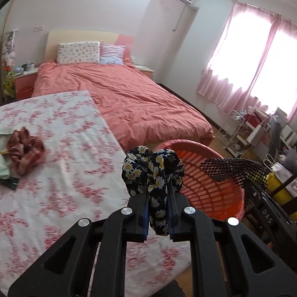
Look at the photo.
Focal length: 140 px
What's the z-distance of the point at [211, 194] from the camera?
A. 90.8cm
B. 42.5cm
B.
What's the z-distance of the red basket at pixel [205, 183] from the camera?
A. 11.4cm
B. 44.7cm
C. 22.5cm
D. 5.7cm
B.
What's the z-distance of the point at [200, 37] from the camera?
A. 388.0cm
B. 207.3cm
B.
